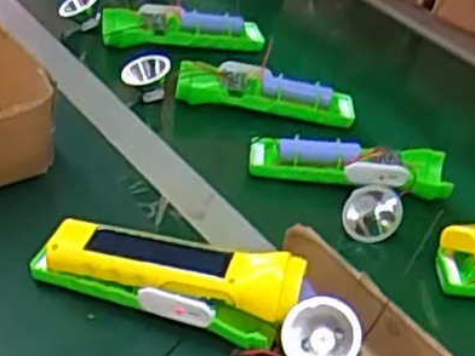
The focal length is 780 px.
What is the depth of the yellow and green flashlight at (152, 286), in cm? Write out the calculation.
Edge pixels: (29, 261), (297, 303)
Real size ≈ 17.4 cm
Size in pixels = sqrt((297 - 29)^2 + (303 - 261)^2) = 271 px
Depth = focal length * real size / size in pixels = 780 * 17.4 / 271 = 50.1 cm
